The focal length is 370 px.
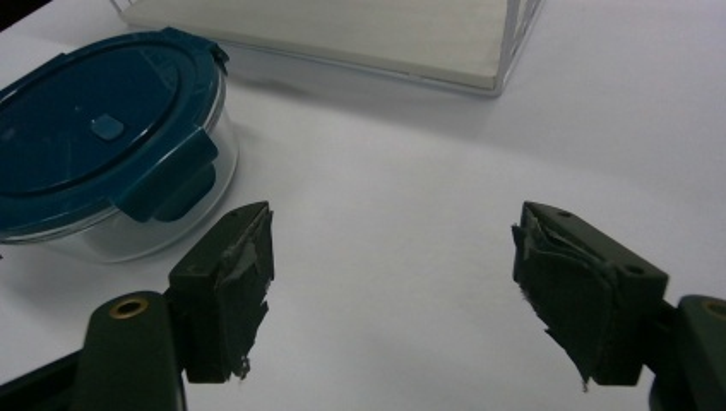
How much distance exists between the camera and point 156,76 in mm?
198

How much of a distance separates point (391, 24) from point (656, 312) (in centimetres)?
27.6

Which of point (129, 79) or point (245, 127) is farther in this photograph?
point (245, 127)

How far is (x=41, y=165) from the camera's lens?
172 millimetres

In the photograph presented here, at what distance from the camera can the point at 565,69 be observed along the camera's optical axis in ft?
0.816

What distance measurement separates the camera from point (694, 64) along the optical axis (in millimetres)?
234

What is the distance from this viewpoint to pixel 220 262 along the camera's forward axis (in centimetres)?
7.2

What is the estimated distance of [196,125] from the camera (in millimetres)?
172

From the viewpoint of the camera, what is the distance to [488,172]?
0.214 m

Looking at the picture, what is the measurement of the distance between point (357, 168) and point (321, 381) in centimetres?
12.2

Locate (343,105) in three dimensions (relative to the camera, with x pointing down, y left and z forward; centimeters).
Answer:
(-7.2, 1.3, 26.6)

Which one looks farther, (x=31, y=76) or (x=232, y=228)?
(x=31, y=76)

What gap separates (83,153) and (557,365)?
0.760ft

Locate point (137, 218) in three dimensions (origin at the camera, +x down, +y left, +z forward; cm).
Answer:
(0.5, 9.8, 16.2)

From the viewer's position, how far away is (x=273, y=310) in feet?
0.617

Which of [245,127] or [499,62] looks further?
[245,127]

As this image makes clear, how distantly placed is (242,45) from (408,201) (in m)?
0.226

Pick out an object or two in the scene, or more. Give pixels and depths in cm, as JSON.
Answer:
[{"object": "container", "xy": [103, 146], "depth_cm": 17.2}]
